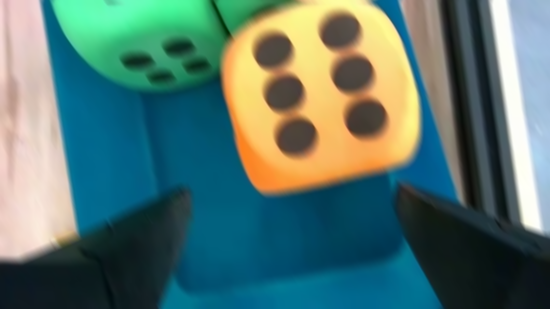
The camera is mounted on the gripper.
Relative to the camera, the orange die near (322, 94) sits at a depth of 11.5 cm.
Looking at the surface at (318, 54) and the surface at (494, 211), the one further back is the surface at (494, 211).
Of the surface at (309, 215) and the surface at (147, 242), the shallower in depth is the surface at (147, 242).
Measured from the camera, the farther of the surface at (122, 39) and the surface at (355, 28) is the surface at (122, 39).
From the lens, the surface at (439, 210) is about 8.3 cm away.
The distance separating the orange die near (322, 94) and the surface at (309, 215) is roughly 10.2 cm.
